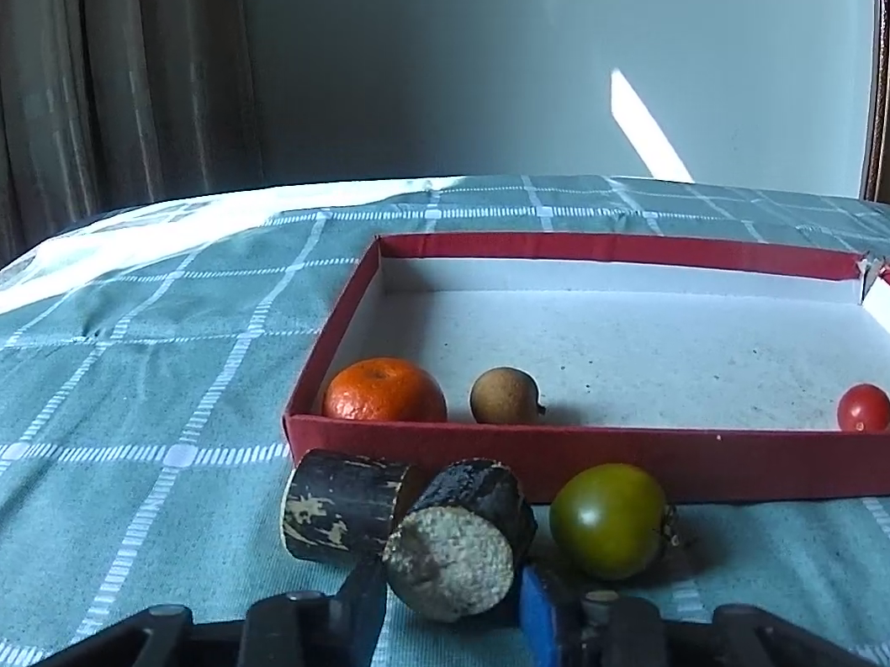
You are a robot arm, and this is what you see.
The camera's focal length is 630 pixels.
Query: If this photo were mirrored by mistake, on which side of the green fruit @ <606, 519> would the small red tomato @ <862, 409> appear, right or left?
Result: Left.
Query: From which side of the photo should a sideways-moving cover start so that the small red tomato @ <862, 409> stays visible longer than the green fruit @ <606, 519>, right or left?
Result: Left.
